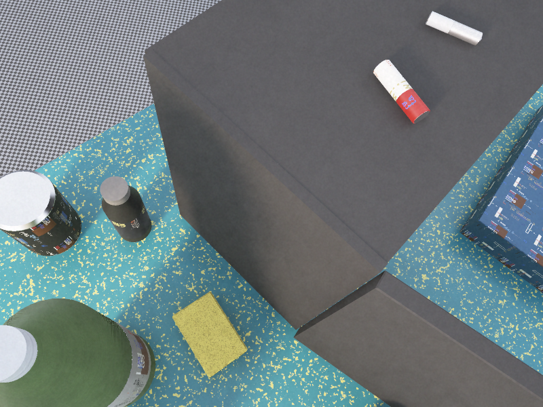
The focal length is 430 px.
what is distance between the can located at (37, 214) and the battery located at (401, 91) approximately 397 mm
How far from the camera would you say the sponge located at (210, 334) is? approximately 524 mm
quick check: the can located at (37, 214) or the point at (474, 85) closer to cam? the point at (474, 85)
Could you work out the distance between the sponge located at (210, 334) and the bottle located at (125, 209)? approximately 181 mm
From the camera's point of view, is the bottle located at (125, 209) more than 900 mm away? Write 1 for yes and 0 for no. 0
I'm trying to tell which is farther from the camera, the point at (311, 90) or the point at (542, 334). the point at (542, 334)
